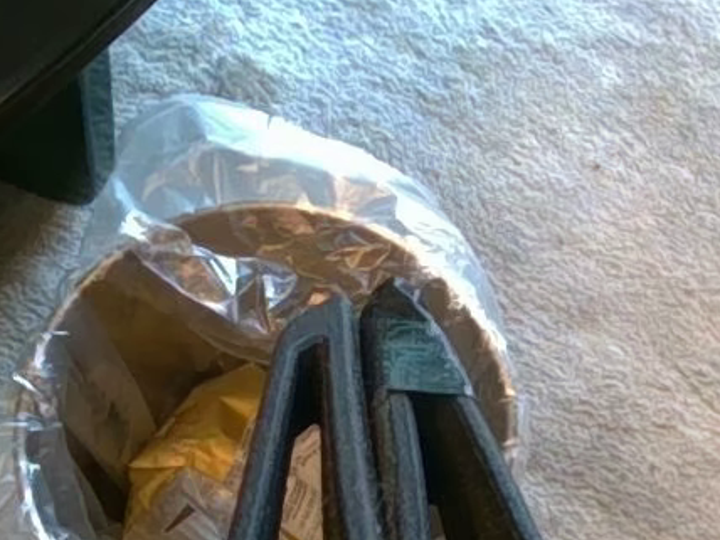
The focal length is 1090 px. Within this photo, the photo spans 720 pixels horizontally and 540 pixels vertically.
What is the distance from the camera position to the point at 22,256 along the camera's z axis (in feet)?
2.47

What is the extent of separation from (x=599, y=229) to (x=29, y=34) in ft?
1.71

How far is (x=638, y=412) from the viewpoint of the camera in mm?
725

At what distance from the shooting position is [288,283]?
1.421 ft

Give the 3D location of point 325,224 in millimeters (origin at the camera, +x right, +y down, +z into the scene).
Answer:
(-15, -17, 429)

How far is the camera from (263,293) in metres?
0.43

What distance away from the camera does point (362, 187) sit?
0.44 m

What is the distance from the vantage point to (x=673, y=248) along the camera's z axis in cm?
77.6

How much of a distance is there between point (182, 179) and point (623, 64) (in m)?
0.49

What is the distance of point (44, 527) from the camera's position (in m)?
0.40

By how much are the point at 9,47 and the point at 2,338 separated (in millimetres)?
435

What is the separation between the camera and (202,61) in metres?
0.82

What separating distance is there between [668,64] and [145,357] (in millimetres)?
545

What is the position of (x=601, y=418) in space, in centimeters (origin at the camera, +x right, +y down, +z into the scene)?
(16.0, 10.1, 72.3)

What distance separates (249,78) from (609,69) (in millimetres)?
269

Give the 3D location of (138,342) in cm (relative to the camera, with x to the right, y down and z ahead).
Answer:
(-9.2, 3.0, 43.4)

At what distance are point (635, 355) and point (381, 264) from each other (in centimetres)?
35.2

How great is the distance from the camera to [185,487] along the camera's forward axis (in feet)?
1.47
